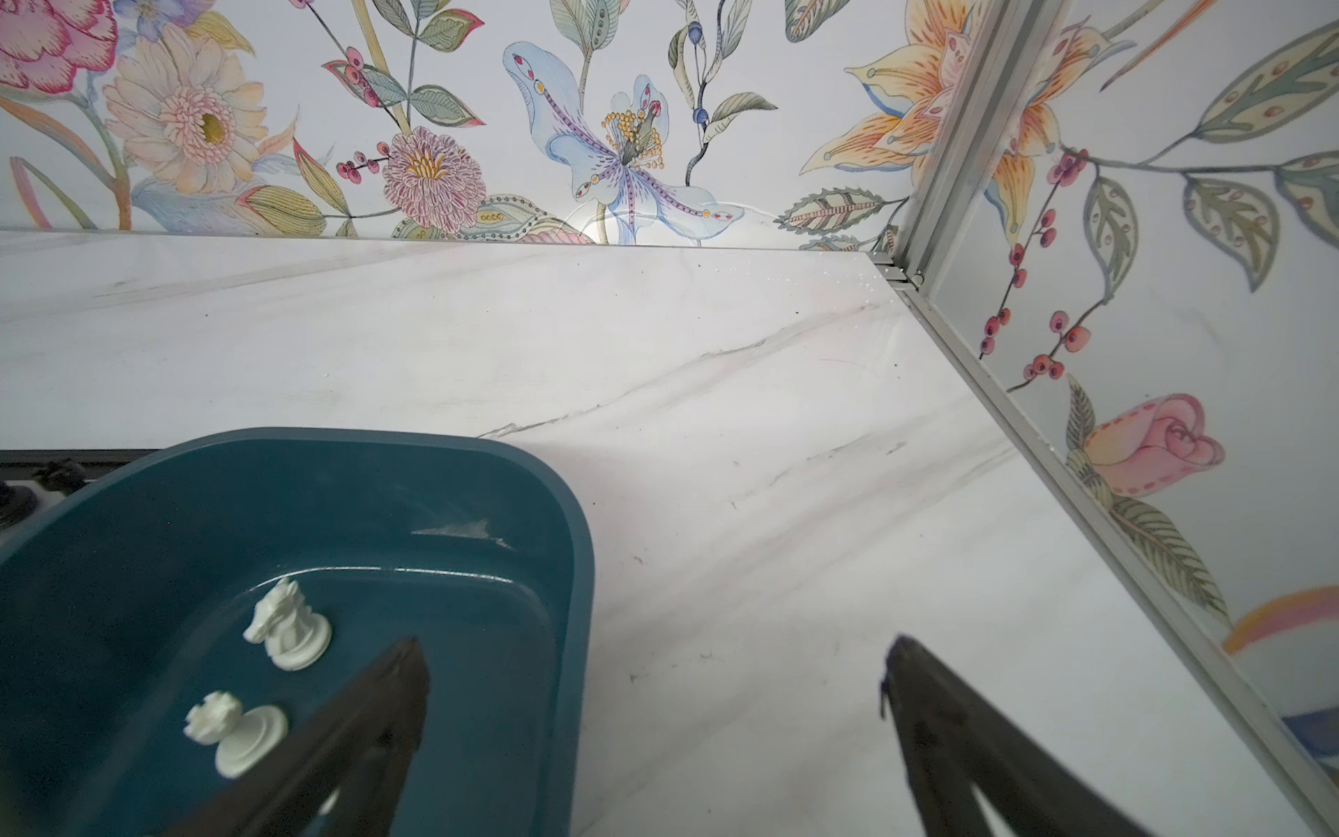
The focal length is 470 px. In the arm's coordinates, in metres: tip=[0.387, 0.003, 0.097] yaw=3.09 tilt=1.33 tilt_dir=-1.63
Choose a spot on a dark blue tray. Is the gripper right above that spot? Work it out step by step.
Dark blue tray: at (429, 536)
Where the gripper would land: (634, 783)
Gap right in the image ~ -0.085 m
Gap up in the image ~ 0.071 m
Image right, in the arm's axes = (cos(yaw), sin(yaw)) = (cos(3.09), sin(3.09)) = (-0.999, 0.052)
Image up, in the arm's axes = (-sin(yaw), cos(yaw)) = (-0.052, -0.999)
Move = gap right * image right + gap up * image up = -0.085 * (-0.999, 0.052) + 0.071 * (-0.052, -0.999) = (0.081, -0.075) m
Target = tip + move = (0.387, 0.003) + (0.081, -0.075) = (0.468, -0.072) m
Length of the move = sqrt(0.081**2 + (-0.075)**2) = 0.110 m
Lined up (within 0.02 m)? 0.110 >= 0.02, so no
